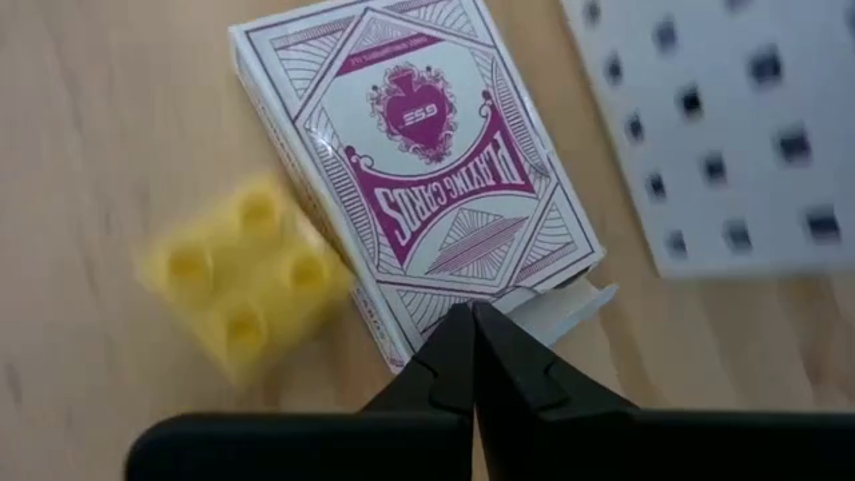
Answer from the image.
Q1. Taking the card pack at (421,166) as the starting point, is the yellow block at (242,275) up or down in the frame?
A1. down

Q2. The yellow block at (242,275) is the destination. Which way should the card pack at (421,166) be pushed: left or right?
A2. left

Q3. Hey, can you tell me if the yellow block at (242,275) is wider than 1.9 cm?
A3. yes

